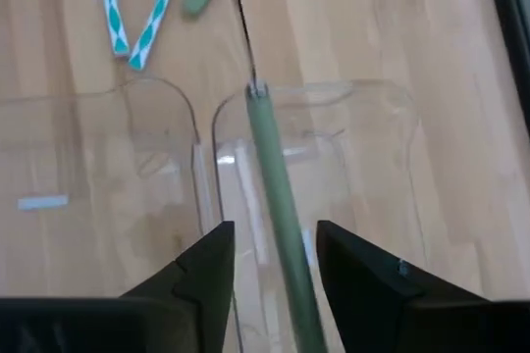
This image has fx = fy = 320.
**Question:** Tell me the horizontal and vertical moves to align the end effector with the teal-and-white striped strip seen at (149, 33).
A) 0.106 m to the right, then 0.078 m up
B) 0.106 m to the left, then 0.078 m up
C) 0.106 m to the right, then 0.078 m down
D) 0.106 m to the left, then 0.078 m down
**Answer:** B

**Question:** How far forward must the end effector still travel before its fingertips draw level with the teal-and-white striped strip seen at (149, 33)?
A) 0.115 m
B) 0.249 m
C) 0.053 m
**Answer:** B

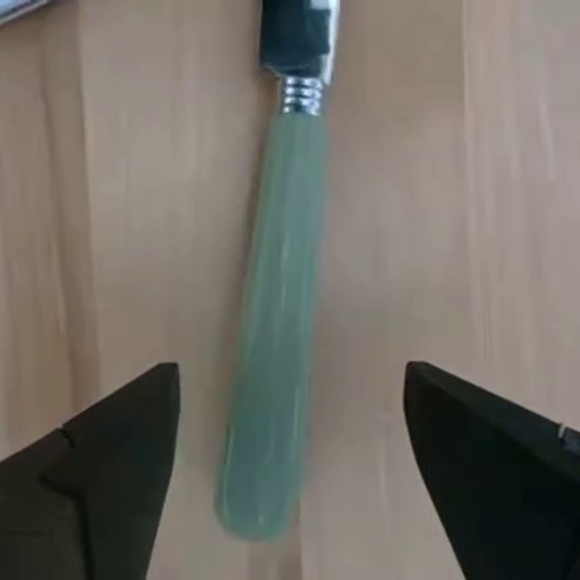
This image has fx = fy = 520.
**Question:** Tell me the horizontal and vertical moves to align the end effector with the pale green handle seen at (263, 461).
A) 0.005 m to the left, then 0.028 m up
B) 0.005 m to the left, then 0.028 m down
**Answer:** B

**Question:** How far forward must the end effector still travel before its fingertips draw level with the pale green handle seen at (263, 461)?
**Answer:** 0.009 m

